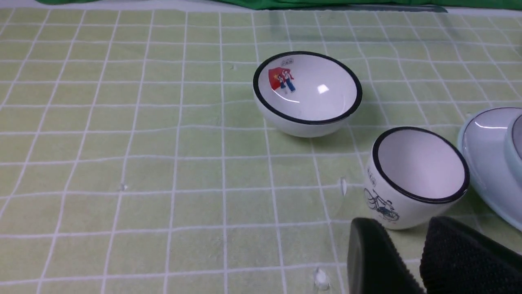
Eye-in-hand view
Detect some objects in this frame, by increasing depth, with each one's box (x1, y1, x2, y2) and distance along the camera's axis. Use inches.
1. white cup: [364, 127, 470, 229], 12.5 in
2. white plate: [458, 107, 522, 231], 15.1 in
3. white bowl: [253, 51, 362, 138], 16.6 in

